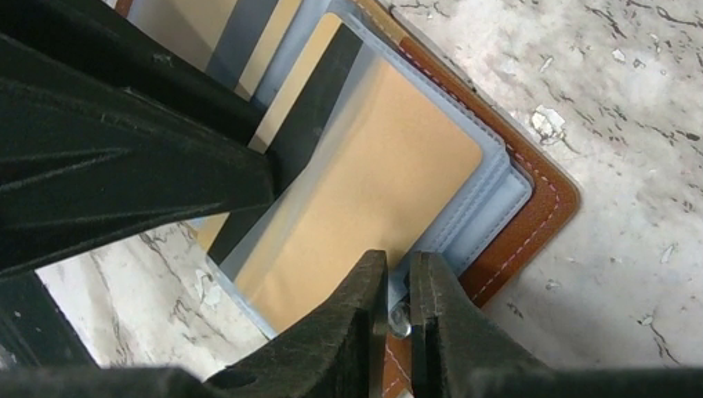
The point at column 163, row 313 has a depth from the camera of 23.9 centimeters.
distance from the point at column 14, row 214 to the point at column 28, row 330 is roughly 18.2 centimeters
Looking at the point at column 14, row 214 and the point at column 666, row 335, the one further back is the point at column 14, row 214.
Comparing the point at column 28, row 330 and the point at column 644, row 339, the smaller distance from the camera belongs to the point at column 644, row 339.
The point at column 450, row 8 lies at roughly 14.1 centimeters from the camera.
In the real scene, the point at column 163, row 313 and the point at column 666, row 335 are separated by 18.2 centimeters, point to point.
